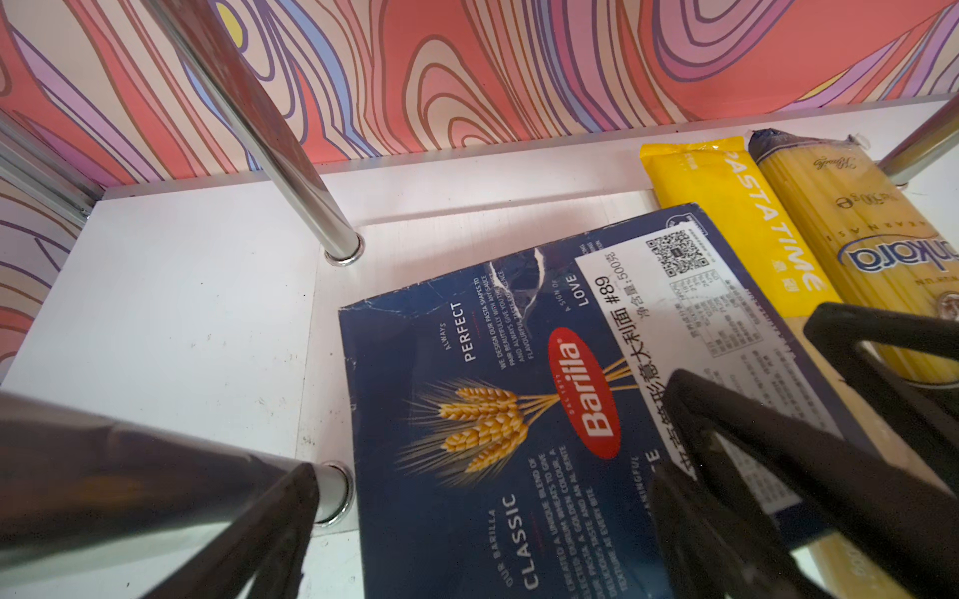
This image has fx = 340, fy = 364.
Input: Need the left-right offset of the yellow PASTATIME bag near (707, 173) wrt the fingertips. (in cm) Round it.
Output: right: 17
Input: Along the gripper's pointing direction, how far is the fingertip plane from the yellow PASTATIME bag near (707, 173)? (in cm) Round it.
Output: 20
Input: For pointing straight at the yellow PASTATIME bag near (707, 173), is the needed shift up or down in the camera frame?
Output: up
